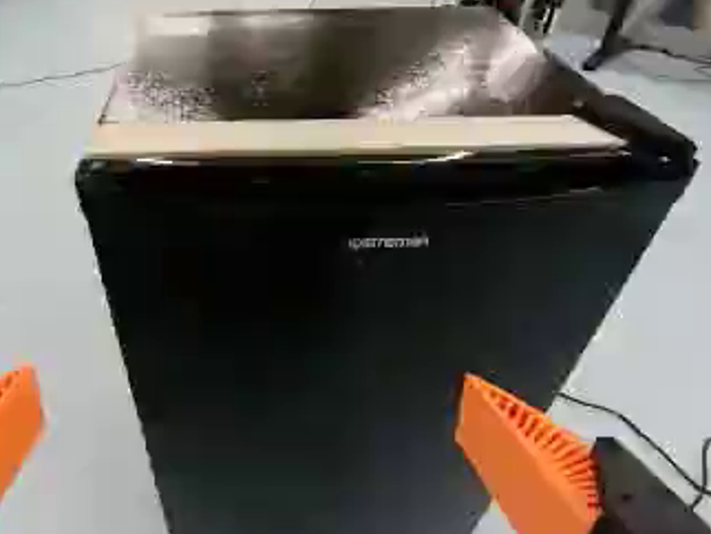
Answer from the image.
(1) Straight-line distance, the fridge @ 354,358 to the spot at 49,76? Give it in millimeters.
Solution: Close to 2523 mm.
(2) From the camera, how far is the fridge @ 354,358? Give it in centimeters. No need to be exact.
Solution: Maybe 52 cm.
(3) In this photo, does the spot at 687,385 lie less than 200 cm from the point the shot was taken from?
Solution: Yep
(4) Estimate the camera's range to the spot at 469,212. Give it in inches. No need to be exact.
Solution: About 17 in from the camera.
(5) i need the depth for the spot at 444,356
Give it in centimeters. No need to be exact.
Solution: Roughly 55 cm from the viewpoint.
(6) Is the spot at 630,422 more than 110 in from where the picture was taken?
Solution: Nope
